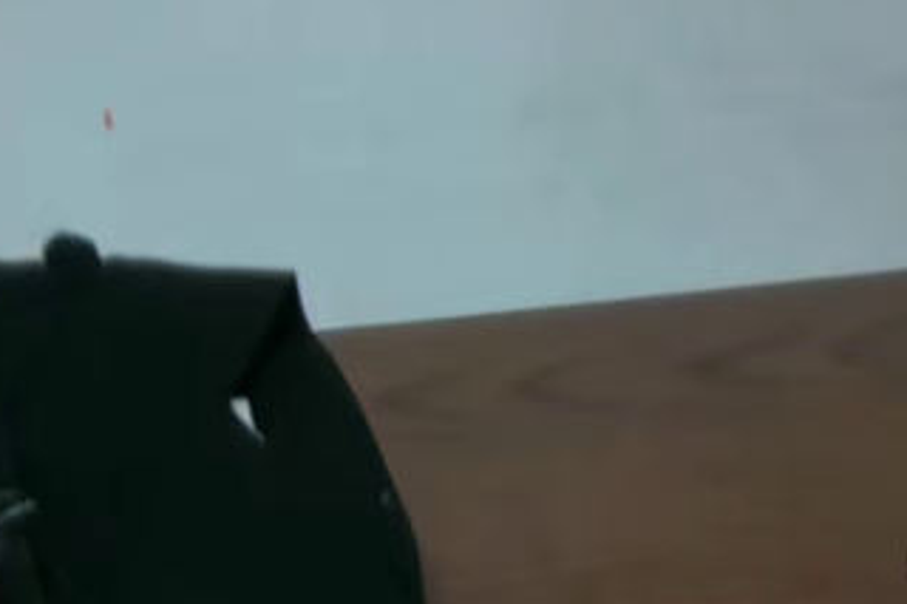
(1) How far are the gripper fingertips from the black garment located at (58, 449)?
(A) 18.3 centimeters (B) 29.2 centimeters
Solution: (A)
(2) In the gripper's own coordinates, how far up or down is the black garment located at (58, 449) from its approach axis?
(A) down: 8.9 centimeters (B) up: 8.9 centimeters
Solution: (A)
